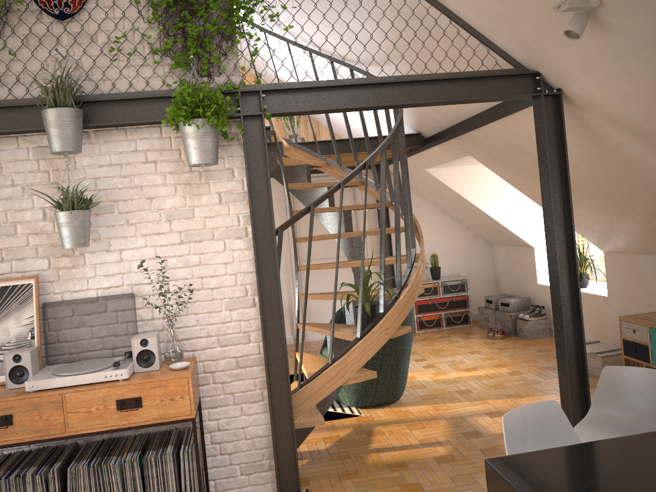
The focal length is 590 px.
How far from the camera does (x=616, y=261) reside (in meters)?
5.96

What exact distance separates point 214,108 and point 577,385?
2.87 meters

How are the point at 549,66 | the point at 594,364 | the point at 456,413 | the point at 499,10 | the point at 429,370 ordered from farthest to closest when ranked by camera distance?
the point at 429,370 → the point at 594,364 → the point at 456,413 → the point at 549,66 → the point at 499,10

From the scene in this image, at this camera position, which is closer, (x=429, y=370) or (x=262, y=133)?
(x=262, y=133)

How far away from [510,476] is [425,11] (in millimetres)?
3121

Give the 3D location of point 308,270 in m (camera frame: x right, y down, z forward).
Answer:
(-0.13, 0.15, 3.83)

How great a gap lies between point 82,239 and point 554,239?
285cm

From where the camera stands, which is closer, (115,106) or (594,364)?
(115,106)

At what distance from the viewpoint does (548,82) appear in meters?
3.80

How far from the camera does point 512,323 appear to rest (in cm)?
754

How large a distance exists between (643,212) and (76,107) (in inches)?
165

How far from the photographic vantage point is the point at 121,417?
10.1ft

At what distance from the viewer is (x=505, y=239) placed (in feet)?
26.5

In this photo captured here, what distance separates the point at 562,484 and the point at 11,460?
2.91 m

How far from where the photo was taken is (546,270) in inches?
283

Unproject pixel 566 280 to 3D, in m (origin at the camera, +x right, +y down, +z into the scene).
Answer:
(1.55, 0.22, 3.87)

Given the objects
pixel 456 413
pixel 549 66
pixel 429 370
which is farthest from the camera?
pixel 429 370

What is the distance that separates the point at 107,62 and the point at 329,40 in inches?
96.7

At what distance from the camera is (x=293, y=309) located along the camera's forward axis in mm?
8383

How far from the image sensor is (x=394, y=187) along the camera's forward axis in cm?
432

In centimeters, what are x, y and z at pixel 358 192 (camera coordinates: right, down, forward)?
(44, -76, 848)

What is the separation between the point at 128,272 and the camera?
350 centimetres

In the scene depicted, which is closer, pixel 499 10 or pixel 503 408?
pixel 499 10
